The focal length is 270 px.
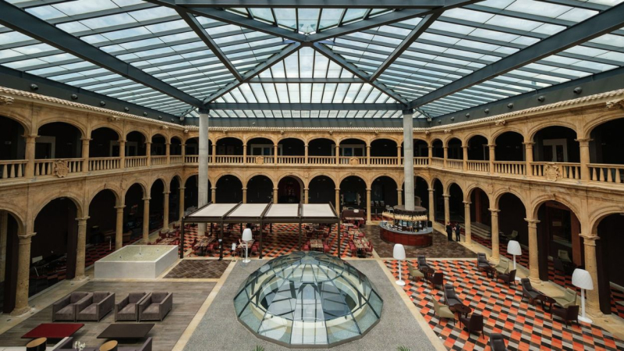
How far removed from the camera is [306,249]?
16609mm

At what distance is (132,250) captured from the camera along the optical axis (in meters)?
15.1

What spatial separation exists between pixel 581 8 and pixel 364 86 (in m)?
11.8

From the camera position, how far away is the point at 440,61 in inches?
480

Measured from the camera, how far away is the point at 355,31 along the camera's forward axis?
10008 millimetres

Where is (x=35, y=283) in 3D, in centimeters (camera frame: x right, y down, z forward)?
(-1354, 529, 1303)

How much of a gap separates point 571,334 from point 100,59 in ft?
65.9

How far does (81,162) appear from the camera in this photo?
14.2m

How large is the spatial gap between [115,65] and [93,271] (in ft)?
35.5

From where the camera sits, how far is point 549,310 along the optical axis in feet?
34.0

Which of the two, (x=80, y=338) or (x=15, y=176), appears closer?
(x=80, y=338)

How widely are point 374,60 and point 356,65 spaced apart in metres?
1.51

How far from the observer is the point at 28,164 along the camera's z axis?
36.4 ft

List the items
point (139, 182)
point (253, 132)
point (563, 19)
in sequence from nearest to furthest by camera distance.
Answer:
point (563, 19), point (139, 182), point (253, 132)

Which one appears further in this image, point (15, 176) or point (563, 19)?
point (15, 176)

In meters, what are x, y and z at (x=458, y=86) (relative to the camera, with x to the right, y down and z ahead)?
(7.89, -4.82, 14.36)

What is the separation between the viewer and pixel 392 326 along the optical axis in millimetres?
9164

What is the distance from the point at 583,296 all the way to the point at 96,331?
57.0 ft

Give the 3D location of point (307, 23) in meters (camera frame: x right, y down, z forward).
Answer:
(-0.17, -6.08, 10.61)

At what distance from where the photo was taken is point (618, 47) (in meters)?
8.63

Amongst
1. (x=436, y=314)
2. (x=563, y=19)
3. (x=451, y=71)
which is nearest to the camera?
(x=563, y=19)

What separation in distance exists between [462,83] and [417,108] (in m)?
9.14

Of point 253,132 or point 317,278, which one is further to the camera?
point 253,132
